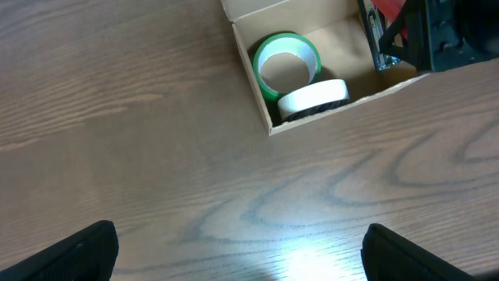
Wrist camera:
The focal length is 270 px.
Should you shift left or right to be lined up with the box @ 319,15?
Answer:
Right
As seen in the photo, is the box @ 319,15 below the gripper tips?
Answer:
No
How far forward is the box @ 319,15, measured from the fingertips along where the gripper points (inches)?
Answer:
13.2 in
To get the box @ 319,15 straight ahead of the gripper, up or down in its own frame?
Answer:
Up
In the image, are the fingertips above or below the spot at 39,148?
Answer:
Below
